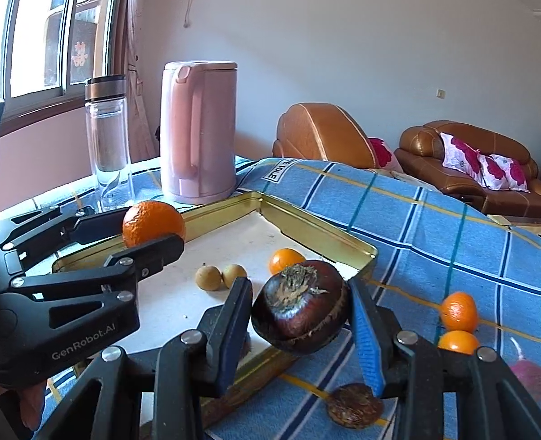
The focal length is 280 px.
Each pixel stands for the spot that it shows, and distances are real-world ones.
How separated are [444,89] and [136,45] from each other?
2.917 meters

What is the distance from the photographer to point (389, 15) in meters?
1.870

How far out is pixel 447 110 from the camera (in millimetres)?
2283

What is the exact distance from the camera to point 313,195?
1.399 feet

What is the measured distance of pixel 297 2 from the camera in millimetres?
1850

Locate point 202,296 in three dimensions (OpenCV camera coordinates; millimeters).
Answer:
(-68, 75, 262)

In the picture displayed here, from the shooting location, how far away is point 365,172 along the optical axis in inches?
16.95

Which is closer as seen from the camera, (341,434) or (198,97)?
(341,434)

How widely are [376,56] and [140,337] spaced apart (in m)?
2.694

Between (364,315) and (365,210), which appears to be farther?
(365,210)

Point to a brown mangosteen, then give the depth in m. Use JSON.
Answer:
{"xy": [354, 405], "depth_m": 0.146}

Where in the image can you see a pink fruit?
[528, 376]

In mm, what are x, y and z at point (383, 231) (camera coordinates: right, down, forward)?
(157, 17, 362)

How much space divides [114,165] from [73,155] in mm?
1306

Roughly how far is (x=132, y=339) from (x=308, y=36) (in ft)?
8.298

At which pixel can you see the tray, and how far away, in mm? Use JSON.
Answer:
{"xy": [321, 234], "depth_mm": 325}

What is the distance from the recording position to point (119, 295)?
10.5 cm

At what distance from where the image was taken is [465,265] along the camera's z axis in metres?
0.294

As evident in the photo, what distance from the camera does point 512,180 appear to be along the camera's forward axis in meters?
1.891

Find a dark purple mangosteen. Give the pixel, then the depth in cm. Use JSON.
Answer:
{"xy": [300, 310], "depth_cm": 10.0}
